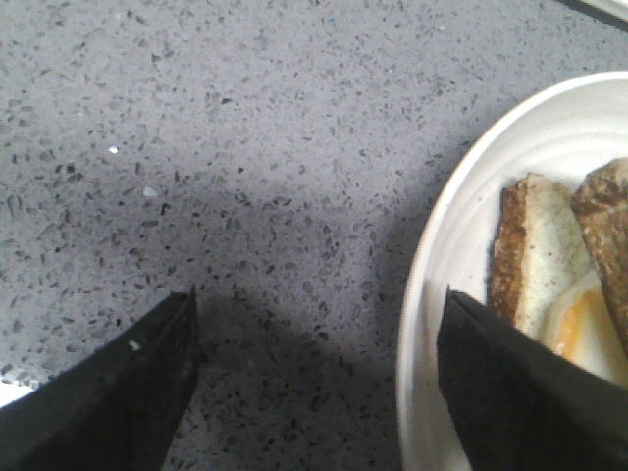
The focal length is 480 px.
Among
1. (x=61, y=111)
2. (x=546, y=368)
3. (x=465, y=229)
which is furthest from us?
(x=465, y=229)

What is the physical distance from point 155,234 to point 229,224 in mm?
20

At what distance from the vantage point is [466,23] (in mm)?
176

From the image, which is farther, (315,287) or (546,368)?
(315,287)

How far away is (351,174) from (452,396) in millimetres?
71

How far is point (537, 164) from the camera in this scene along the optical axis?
0.530ft

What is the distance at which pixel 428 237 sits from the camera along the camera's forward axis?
0.121 metres

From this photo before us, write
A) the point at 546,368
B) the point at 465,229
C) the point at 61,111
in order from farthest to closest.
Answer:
the point at 465,229
the point at 61,111
the point at 546,368

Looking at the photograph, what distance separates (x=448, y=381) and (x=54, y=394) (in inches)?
3.02

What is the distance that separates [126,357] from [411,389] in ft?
0.211

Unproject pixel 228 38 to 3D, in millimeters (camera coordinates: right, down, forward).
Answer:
(-26, -53, 147)

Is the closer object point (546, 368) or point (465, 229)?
point (546, 368)

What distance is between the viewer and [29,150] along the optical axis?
0.406 feet

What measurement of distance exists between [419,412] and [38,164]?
0.116 m

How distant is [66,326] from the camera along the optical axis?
0.118 meters

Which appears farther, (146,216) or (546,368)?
(146,216)

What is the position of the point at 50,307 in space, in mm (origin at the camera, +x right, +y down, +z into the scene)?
(-64, 23, 118)

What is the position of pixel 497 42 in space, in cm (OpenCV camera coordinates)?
(6.7, -6.3, 17.8)

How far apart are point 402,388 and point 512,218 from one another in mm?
66

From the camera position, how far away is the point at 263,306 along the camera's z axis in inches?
5.23

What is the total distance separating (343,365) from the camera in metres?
0.136

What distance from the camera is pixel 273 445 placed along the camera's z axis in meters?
0.126

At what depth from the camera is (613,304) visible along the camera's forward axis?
12.0 centimetres
